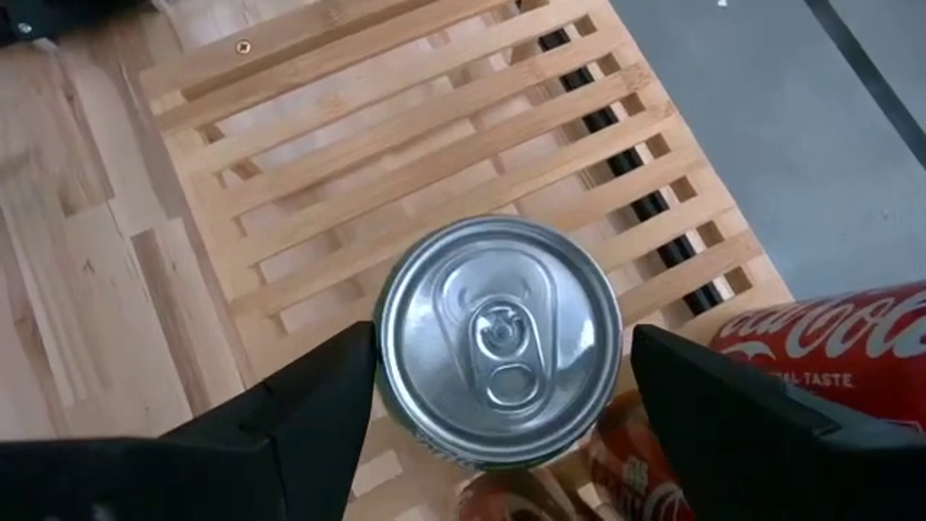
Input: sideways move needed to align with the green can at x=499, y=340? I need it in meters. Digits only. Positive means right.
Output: -0.004
